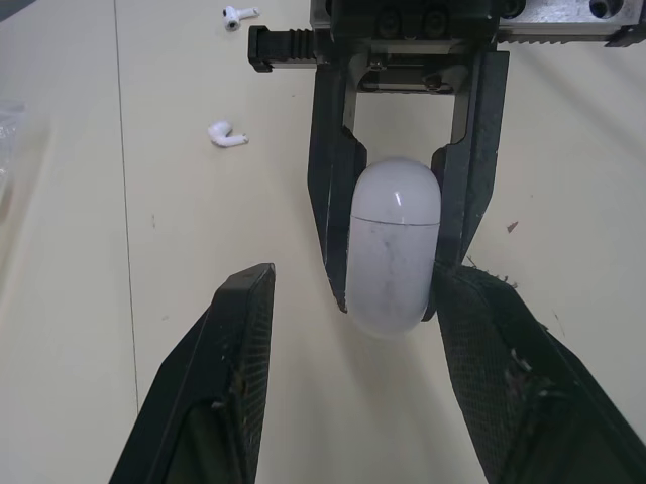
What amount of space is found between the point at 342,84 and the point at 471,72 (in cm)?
3.5

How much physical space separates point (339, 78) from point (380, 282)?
0.059m

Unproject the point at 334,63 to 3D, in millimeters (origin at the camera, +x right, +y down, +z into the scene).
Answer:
(3, -51, 110)

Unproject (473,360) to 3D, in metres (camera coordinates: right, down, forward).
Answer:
(0.029, 0.023, 0.076)

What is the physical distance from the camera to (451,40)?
9.7 cm

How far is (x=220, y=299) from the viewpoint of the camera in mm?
75

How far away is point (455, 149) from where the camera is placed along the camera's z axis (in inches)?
3.95

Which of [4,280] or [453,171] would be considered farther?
[4,280]

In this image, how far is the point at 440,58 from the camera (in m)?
0.111

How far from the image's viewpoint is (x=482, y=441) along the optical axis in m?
0.073

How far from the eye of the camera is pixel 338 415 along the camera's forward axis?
169mm

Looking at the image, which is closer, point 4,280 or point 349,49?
point 349,49

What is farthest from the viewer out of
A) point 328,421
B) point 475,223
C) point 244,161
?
point 244,161

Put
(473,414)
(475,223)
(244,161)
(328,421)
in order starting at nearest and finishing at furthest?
1. (473,414)
2. (475,223)
3. (328,421)
4. (244,161)

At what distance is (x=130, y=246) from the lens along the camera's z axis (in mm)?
274

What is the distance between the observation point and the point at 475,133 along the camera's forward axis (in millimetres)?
100

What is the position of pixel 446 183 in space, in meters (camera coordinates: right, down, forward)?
(0.031, -0.015, 0.099)

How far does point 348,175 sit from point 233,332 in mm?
54

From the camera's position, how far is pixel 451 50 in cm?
10.2

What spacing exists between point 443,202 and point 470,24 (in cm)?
4.3

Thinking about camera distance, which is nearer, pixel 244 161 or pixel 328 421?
pixel 328 421

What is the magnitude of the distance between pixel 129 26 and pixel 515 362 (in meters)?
0.486

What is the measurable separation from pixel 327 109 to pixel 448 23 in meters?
0.036
